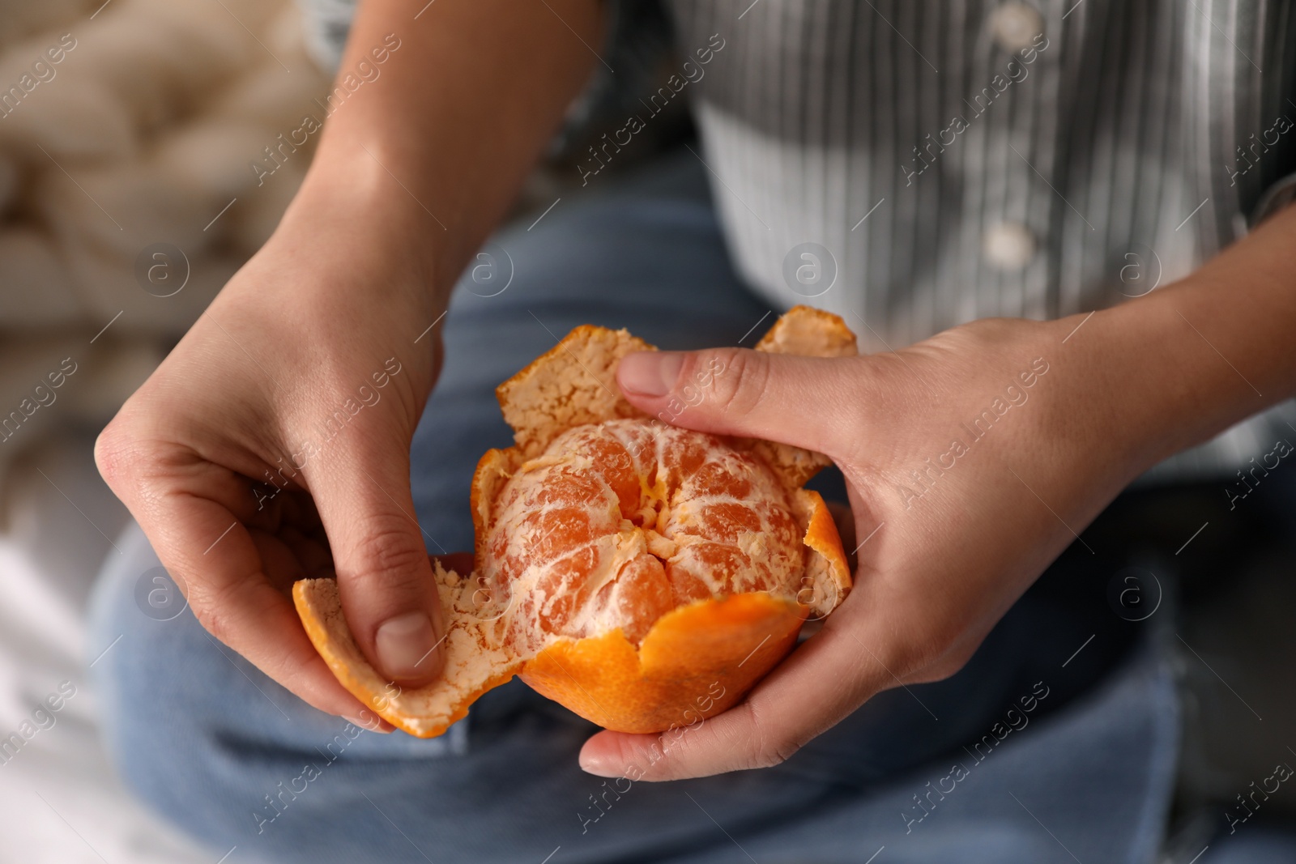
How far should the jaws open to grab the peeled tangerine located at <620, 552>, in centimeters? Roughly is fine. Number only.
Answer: 7
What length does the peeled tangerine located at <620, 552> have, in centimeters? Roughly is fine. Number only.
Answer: 11
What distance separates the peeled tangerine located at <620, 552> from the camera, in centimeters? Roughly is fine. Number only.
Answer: 22
